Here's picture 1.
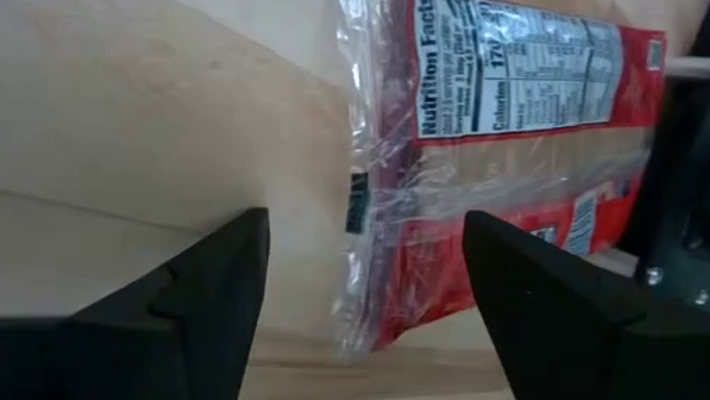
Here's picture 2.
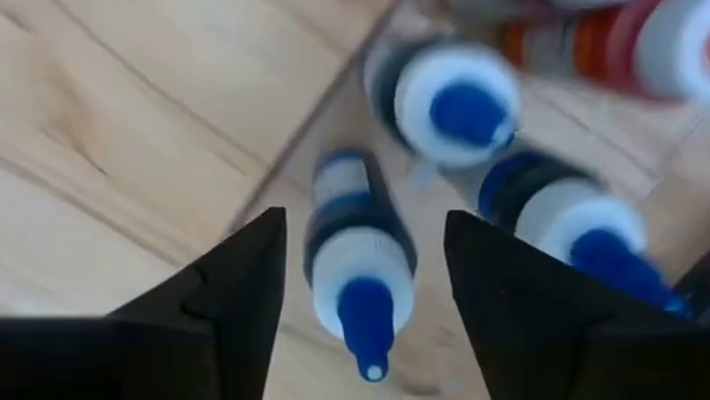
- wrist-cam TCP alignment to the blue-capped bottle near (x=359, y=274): 0.1 inches to the left; 0.6 inches down.
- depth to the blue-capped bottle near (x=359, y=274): 4.6 inches.
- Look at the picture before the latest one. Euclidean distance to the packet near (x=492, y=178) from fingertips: 2.2 inches.
